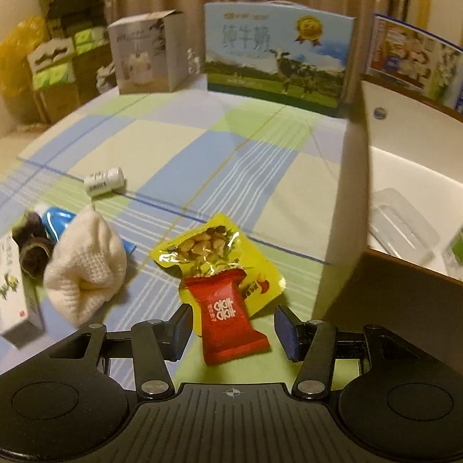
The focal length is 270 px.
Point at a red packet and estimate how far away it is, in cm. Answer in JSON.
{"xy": [228, 335], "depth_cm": 17.8}
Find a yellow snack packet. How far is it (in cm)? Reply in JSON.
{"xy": [216, 246], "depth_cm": 22.8}
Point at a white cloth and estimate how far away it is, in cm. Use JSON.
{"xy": [86, 270], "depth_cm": 17.8}
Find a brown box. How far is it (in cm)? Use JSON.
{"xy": [436, 327], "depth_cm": 11.3}
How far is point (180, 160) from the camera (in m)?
0.334
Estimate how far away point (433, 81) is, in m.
0.303
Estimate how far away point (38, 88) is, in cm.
81.3
